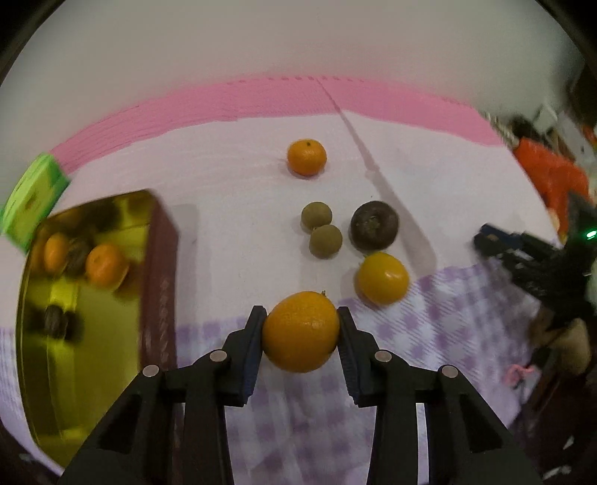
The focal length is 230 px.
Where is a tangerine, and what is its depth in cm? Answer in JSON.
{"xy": [307, 157], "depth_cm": 20.2}
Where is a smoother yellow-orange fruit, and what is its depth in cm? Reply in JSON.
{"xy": [381, 278], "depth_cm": 15.0}
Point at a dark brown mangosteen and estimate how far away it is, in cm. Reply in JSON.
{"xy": [374, 225], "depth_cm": 17.5}
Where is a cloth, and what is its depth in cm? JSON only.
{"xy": [429, 336], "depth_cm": 16.4}
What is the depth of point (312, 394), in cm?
13.8
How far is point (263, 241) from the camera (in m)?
0.186
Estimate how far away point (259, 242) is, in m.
0.186
